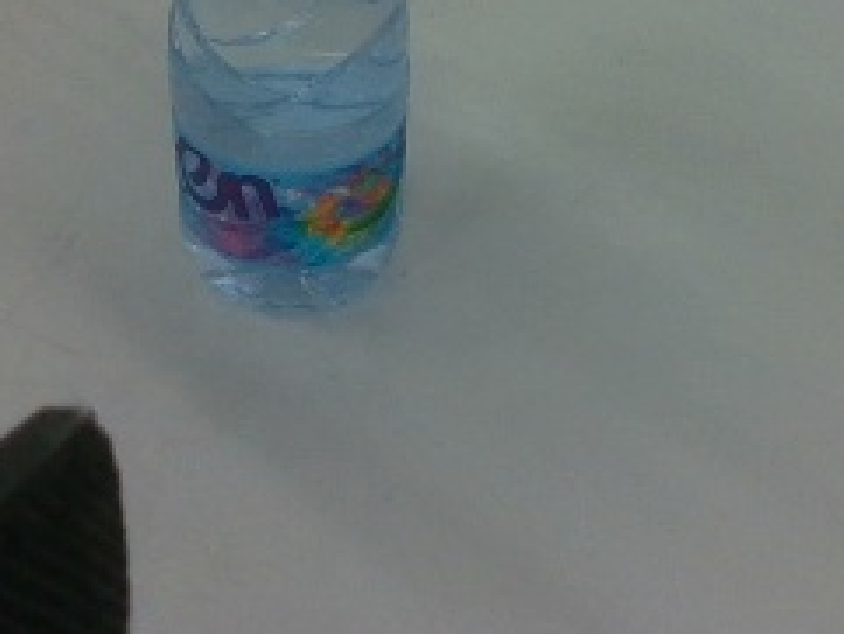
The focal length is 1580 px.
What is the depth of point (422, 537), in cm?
40.2
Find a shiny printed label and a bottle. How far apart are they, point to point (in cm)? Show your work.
Shiny printed label: at (281, 218), depth ≈ 42.7 cm
Bottle: at (288, 15), depth ≈ 39.3 cm
Offset in the image plane ≈ 5.3 cm
Depth offset = 42.7 − 39.3 = 3.4 cm
Total distance = √(offset in the image plane² + depth offset²) = √(5.3² + 3.4²) = 6.3 cm
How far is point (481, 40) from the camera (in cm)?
57.5
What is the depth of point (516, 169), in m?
0.52
